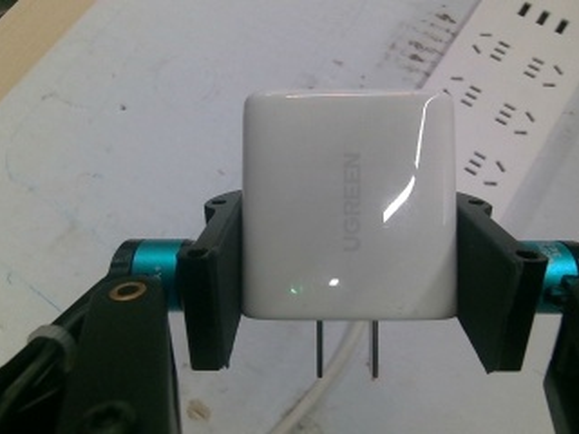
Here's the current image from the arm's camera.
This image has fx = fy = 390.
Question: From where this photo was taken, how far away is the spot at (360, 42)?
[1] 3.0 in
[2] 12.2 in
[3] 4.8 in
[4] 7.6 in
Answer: 2

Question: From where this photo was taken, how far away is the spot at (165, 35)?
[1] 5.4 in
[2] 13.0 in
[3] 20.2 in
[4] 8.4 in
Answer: 2

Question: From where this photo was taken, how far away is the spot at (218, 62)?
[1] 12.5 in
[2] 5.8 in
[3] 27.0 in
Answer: 1

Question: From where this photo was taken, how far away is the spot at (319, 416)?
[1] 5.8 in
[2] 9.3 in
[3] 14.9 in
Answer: 2

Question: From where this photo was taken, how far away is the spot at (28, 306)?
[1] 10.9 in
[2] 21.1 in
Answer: 1

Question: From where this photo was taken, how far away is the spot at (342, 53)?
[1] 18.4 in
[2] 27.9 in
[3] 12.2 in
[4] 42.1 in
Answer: 3

